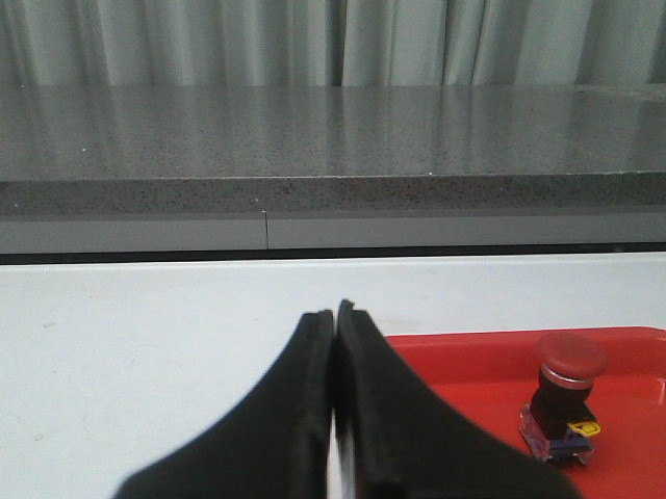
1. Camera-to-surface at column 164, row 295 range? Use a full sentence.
The surface at column 164, row 295 has a depth from the camera of 502 mm.
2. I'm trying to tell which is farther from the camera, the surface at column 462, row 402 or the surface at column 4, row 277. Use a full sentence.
In terms of distance to the camera, between the surface at column 462, row 402 and the surface at column 4, row 277 the larger belongs to the surface at column 4, row 277.
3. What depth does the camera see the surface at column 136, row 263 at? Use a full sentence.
Along the camera's viewing axis, the surface at column 136, row 263 is 562 mm out.
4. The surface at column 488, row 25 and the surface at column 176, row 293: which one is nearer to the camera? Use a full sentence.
Measured from the camera, the closer of the surface at column 488, row 25 and the surface at column 176, row 293 is the surface at column 176, row 293.
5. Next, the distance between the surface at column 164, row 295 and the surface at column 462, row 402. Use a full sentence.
A string stretched from the surface at column 164, row 295 to the surface at column 462, row 402 would measure 297 mm.
